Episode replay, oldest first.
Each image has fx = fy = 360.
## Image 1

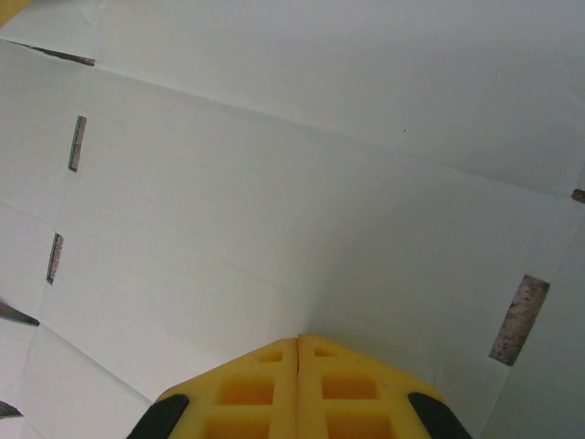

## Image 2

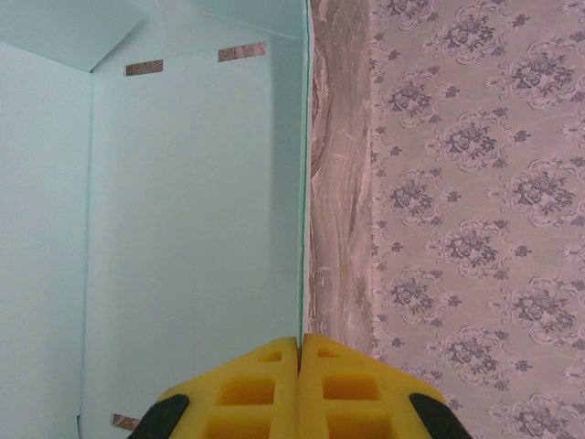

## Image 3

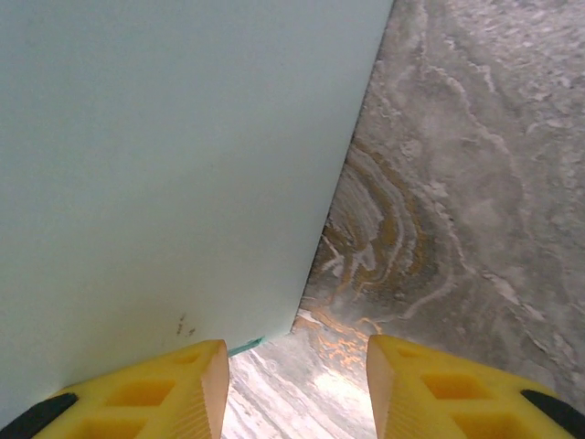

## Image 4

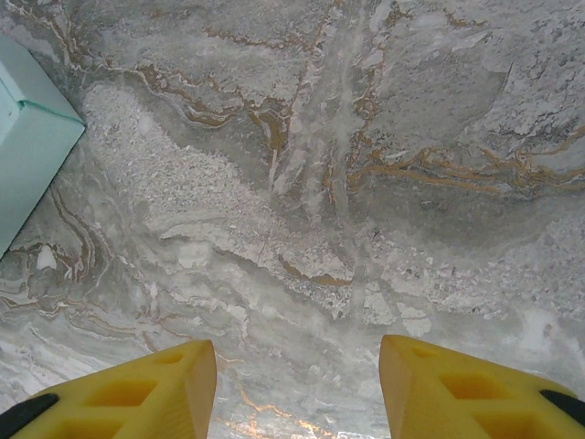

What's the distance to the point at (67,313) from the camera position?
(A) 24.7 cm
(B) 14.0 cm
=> A
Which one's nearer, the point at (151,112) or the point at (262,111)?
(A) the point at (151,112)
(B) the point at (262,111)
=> B
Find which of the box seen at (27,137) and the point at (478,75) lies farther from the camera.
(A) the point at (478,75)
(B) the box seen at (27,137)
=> B
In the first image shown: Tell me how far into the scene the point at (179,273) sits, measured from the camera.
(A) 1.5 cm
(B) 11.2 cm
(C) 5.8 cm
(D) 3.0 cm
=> B
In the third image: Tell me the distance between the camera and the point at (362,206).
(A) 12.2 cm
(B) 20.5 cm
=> A
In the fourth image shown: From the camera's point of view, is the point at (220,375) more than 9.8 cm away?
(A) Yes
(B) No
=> A
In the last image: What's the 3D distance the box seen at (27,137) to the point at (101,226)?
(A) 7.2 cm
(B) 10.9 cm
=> A
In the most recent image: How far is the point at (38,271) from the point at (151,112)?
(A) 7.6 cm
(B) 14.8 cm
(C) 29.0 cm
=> B
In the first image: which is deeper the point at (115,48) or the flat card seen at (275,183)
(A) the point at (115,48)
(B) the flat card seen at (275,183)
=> A
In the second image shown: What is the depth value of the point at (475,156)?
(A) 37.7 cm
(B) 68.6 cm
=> A
